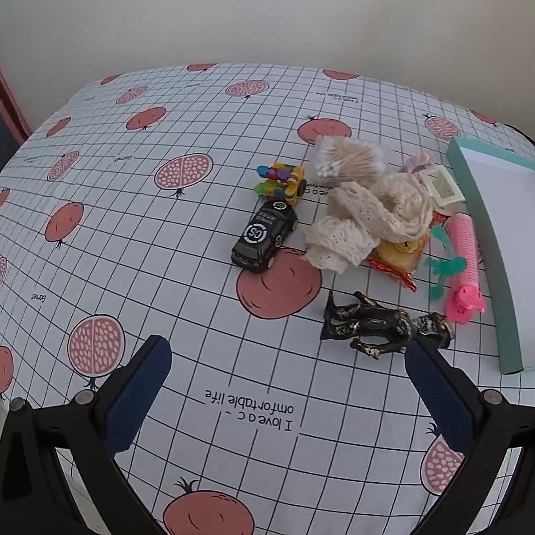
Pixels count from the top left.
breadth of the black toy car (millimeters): 34
